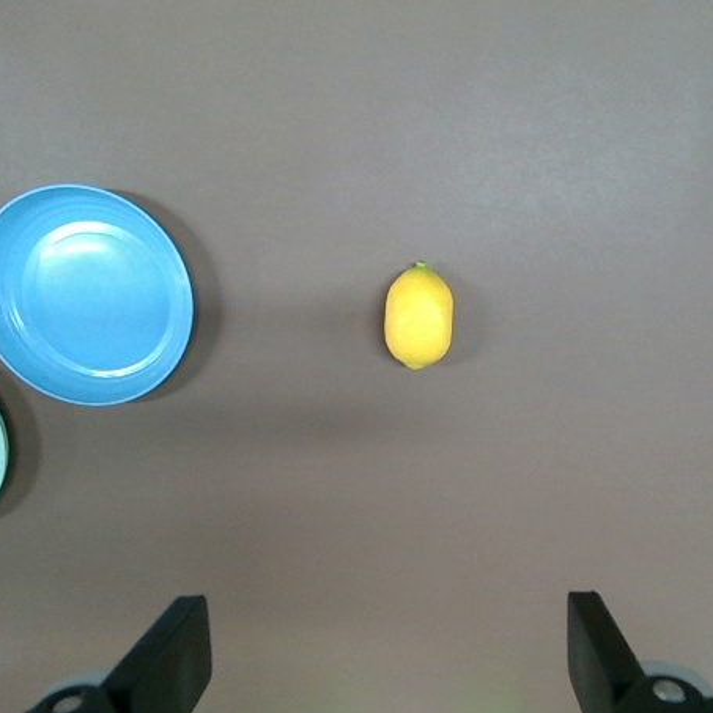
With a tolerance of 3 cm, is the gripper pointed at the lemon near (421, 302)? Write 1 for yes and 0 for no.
0

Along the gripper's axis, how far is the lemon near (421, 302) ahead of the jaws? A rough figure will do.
0.36 m.

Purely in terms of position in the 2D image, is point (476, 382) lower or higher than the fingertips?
Higher.

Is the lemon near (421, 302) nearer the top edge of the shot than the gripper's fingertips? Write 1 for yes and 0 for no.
1.

